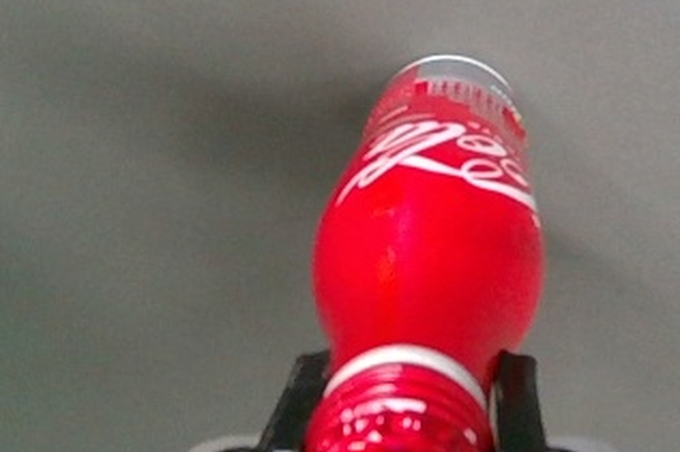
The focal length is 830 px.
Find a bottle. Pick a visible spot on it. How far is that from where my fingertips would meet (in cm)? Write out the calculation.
Where the fingertips would meet: pixel (404, 400), depth ≈ 15.5 cm
Bottle: pixel (430, 234), depth ≈ 14.6 cm
Forward = object depth − fingertip depth = 14.6 − 15.5 = -0.9 cm
Right of the fingertips ≈ 0.5 cm
Down from the fingertips ≈ -3.3 cm
Total distance = √(forward² + right² + down²) = √((-0.9)² + 0.5² + (-3.3)²) = 3.5 cm
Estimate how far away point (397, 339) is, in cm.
12.8
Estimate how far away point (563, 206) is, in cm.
28.1
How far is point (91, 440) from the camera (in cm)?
31.1
